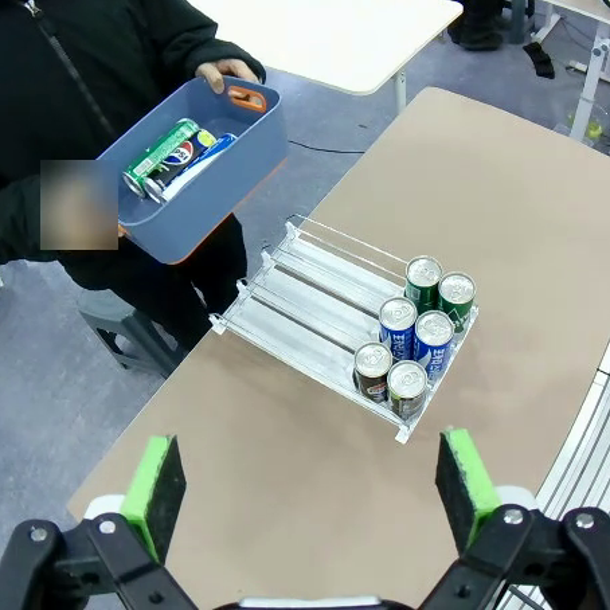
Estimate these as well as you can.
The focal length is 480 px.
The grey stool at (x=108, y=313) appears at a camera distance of 147 cm.
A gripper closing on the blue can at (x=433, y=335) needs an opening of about 5 cm.
